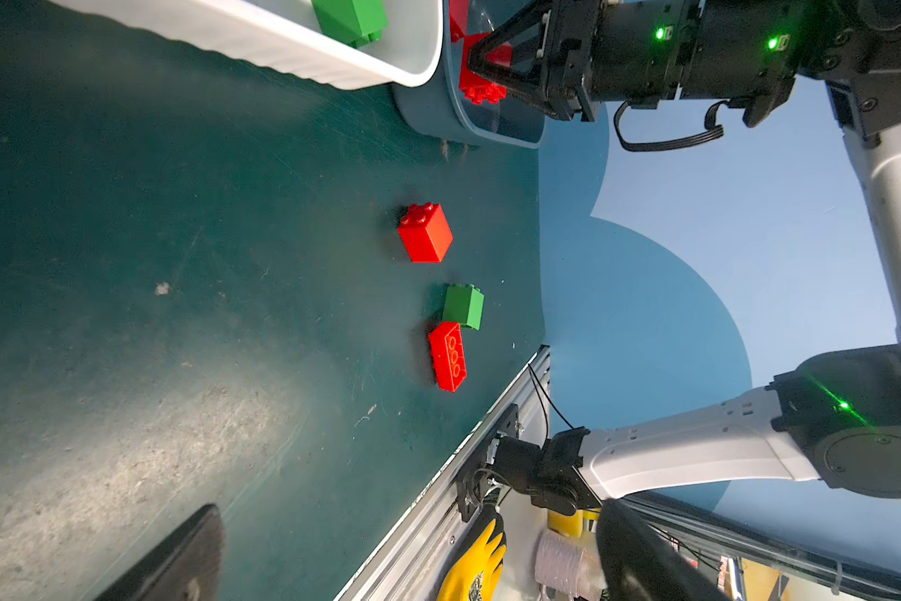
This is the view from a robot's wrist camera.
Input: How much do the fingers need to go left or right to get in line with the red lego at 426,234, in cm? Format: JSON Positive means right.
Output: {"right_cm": 2}
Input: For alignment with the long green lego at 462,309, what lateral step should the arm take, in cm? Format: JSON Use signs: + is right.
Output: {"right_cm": 6}
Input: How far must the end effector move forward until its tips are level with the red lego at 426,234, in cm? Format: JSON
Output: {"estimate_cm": 25}
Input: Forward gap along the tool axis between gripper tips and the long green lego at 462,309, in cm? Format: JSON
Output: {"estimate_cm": 29}
